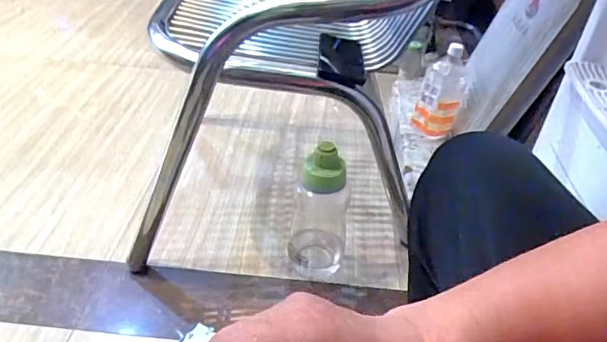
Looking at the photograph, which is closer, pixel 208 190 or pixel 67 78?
pixel 208 190

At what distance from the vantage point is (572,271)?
12.85 inches

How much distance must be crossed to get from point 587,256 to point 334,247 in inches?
26.47

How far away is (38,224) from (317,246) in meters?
0.594

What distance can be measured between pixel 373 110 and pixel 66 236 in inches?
26.89

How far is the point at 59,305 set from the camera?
0.855 m

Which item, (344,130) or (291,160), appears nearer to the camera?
(291,160)

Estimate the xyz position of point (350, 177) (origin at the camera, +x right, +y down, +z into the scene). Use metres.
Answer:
(0.113, 0.016, 1.196)

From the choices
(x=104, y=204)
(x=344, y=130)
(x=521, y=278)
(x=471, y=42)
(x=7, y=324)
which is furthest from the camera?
(x=471, y=42)

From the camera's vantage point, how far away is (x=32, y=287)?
2.896 feet

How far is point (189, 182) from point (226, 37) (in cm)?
54.1

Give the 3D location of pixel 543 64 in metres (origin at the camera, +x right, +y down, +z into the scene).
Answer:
(0.480, -0.213, 0.984)

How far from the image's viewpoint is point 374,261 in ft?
3.227

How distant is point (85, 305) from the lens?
0.857 m

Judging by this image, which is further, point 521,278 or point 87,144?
point 87,144

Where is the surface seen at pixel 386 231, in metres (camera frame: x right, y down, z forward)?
(0.180, 0.130, 1.061)

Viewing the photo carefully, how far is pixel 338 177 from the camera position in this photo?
0.790 m

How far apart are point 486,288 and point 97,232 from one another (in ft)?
2.908

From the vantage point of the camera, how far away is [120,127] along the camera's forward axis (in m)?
1.253

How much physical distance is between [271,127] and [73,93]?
0.646 metres

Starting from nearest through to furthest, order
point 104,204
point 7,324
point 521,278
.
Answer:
point 521,278, point 7,324, point 104,204

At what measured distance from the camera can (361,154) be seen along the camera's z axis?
4.225 feet

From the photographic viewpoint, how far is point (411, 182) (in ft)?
3.429
